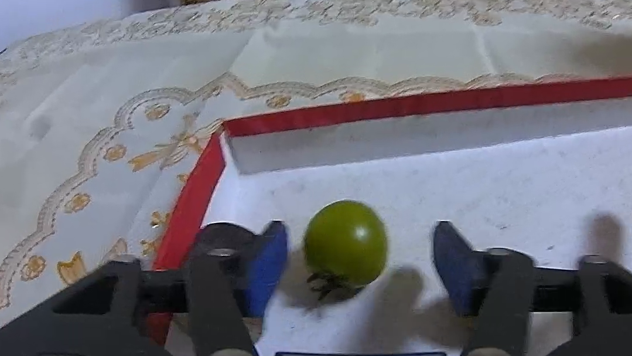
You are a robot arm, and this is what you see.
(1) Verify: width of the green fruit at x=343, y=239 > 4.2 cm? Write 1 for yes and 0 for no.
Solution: 0
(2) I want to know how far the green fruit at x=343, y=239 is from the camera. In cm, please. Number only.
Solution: 15.6
